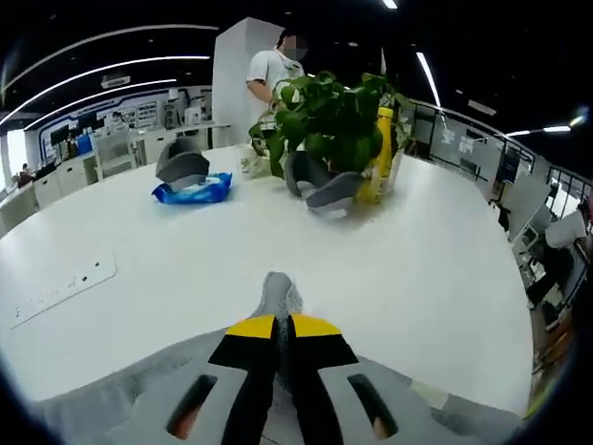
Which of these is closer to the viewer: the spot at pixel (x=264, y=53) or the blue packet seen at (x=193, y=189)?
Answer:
the blue packet seen at (x=193, y=189)
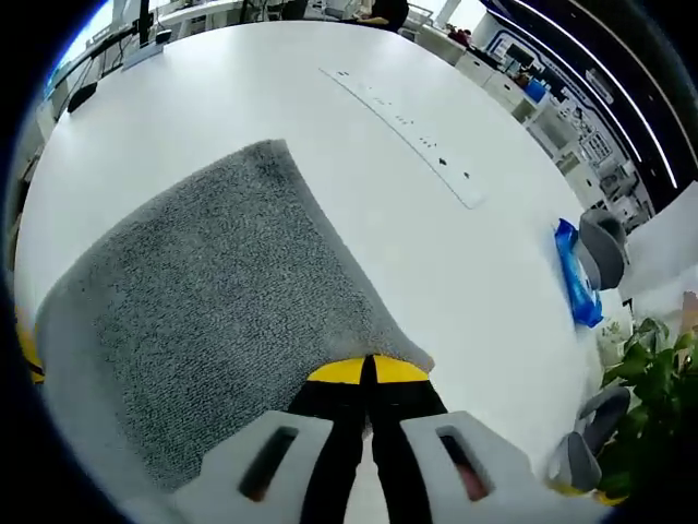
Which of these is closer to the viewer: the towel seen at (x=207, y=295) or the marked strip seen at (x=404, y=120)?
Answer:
the towel
